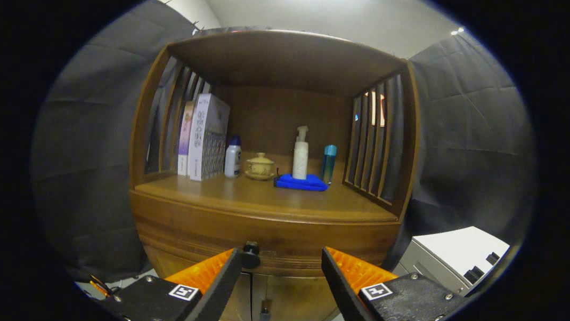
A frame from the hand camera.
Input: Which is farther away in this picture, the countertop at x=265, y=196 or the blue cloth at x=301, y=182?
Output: The blue cloth
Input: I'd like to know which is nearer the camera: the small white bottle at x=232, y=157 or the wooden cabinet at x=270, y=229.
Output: The wooden cabinet
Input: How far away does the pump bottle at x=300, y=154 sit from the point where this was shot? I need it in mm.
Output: 519 millimetres
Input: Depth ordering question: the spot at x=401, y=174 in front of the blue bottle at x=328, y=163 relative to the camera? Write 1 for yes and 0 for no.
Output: 1
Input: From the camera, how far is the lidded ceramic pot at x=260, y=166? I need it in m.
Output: 0.48 metres
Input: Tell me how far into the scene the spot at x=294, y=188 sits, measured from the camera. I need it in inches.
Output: 17 inches
